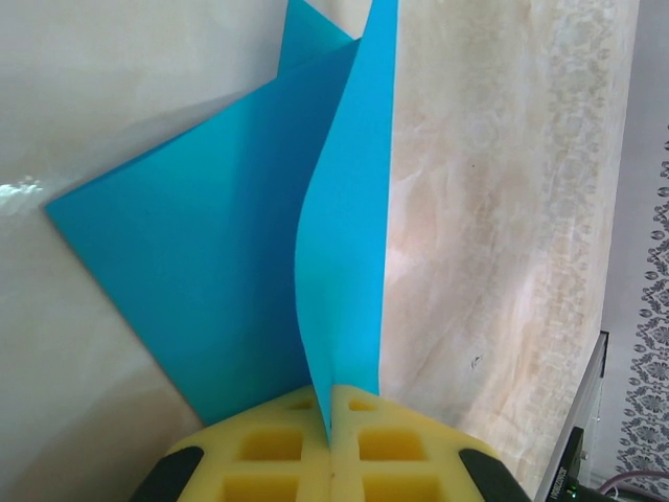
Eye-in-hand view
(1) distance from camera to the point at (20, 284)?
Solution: 0.050 metres
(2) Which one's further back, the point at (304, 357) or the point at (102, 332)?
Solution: the point at (304, 357)
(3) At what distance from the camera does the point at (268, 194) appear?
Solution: 0.075 metres
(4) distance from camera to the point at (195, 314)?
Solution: 0.069 metres
